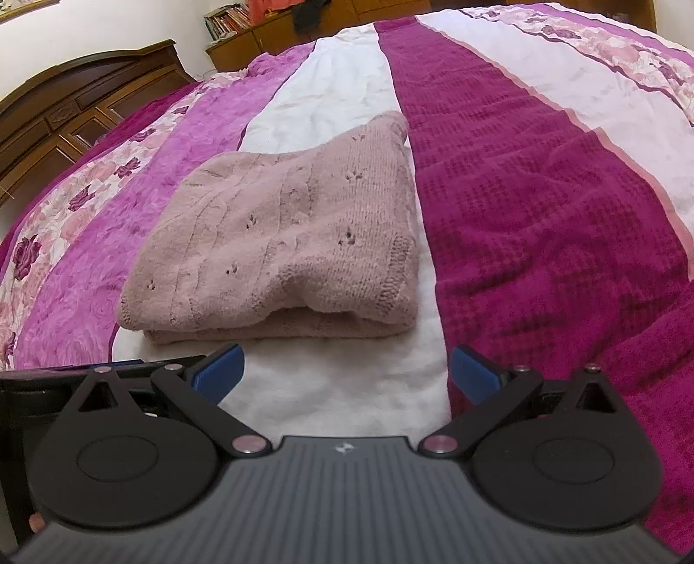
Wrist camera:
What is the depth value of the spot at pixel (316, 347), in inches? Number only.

7.6

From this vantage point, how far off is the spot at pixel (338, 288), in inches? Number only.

6.2

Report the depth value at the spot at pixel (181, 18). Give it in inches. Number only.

65.1

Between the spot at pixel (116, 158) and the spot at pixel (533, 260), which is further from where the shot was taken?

spot at pixel (116, 158)

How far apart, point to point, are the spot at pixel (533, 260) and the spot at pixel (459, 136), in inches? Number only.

7.9

